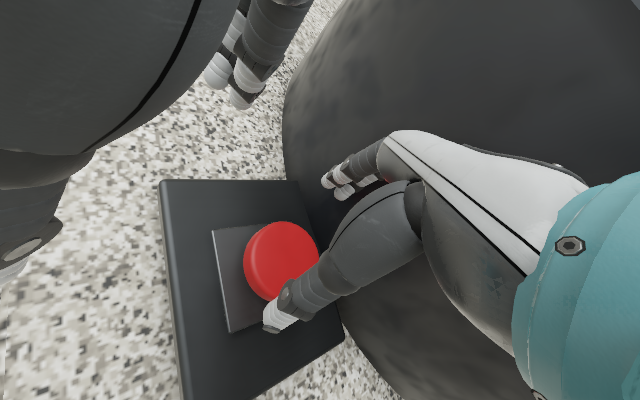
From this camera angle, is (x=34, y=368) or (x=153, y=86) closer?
(x=153, y=86)

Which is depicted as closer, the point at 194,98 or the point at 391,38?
the point at 391,38

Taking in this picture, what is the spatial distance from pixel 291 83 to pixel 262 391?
1.324 ft

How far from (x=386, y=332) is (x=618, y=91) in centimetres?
25.0

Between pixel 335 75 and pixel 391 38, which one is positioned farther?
pixel 335 75

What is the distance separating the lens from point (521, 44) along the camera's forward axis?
0.136m

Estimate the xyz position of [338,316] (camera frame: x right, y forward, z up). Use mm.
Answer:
(21, 268, -132)

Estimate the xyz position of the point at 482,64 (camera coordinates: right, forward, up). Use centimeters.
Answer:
(10.4, 15.1, 8.6)

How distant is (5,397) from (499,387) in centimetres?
34.4

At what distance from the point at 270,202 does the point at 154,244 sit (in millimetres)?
115

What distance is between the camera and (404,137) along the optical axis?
111 mm

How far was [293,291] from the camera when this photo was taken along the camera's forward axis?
0.388 feet

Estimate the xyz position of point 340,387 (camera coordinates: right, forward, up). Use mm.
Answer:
(23, 264, -209)

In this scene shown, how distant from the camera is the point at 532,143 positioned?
0.449 ft

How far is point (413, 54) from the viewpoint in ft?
0.613

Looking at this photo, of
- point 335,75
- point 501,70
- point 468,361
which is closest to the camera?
point 501,70

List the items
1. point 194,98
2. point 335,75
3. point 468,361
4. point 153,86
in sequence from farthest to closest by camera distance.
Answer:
point 194,98, point 335,75, point 468,361, point 153,86

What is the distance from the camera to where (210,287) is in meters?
0.202

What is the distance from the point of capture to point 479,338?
18.9 cm

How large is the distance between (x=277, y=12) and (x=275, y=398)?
287 millimetres

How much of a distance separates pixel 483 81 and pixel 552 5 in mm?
42

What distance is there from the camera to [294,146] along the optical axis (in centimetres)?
31.9

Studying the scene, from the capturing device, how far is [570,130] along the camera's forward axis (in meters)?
0.125
